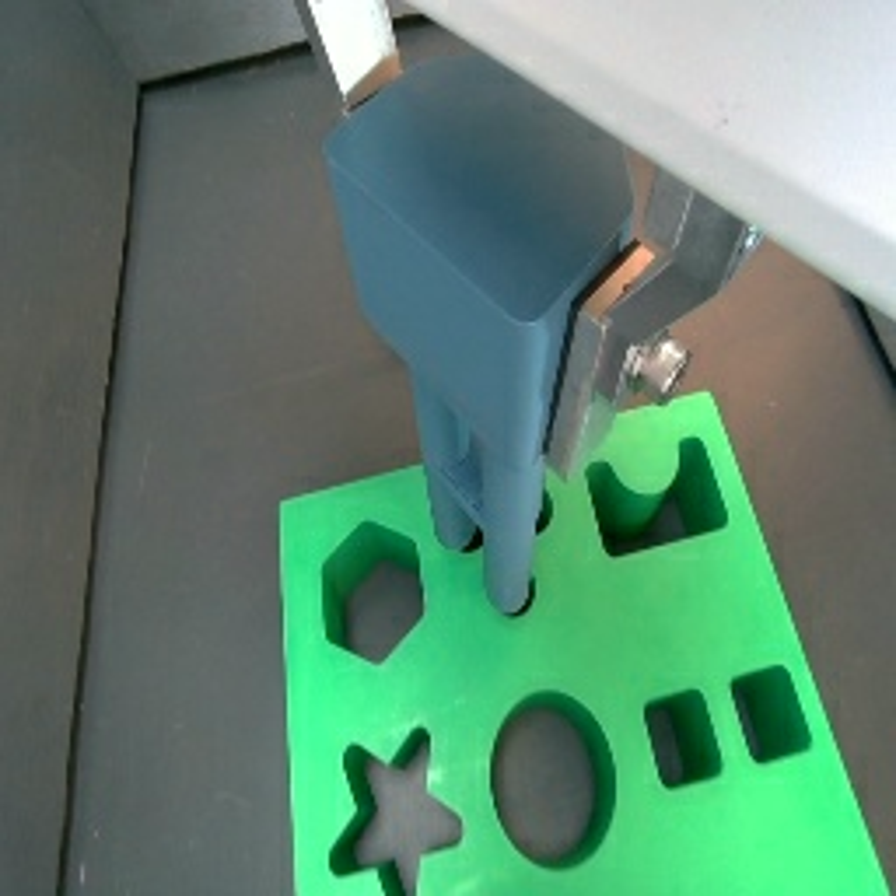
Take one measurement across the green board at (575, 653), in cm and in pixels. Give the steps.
True size ≈ 23.0 cm
Edge pixels: (289, 665), (800, 644)
Size in pixels = √((800 − 289)² + (665 − 644)²) = 511 px
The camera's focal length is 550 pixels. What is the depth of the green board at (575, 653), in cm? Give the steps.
Distance = focal length × true size / size in pixels = 550 × 23.0 / 511 = 24.8 cm
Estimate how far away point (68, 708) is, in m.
0.29
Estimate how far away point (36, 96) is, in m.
0.39
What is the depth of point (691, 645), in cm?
24.4
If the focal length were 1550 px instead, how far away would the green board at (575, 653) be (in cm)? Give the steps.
Distance = focal length × true size / size in pixels = 1550 × 23.0 / 511 = 69.8 cm
